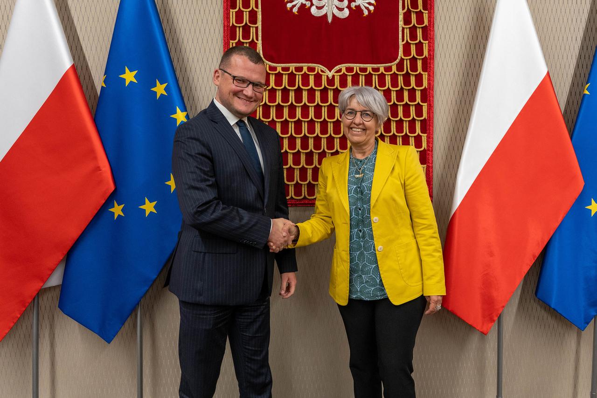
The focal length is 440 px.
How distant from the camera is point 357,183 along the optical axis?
5.05 ft

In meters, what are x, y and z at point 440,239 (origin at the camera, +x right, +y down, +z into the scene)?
(0.65, 0.18, 1.99)

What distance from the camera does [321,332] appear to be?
6.49 ft

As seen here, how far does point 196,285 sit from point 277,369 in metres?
0.82

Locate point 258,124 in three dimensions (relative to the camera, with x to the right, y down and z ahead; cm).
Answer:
(-14, -27, 158)

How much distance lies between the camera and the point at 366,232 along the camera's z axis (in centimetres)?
152

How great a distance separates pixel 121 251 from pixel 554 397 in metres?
2.06

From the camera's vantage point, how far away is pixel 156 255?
69.2 inches

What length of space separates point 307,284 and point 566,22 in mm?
1660

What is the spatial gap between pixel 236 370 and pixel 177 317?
508mm

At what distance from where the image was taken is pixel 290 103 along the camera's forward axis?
189 centimetres

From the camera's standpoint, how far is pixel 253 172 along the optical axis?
4.61 feet

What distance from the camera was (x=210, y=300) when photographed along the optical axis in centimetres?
138

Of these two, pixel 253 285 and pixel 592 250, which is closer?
pixel 253 285

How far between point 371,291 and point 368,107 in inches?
24.8

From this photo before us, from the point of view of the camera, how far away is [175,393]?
1.97 m

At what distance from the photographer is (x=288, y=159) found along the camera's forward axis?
6.25 feet

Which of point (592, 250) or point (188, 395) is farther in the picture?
point (592, 250)

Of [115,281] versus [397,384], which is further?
[115,281]

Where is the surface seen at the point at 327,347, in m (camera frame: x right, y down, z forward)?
(0.13, 0.68, 1.98)

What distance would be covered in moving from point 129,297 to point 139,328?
0.16m
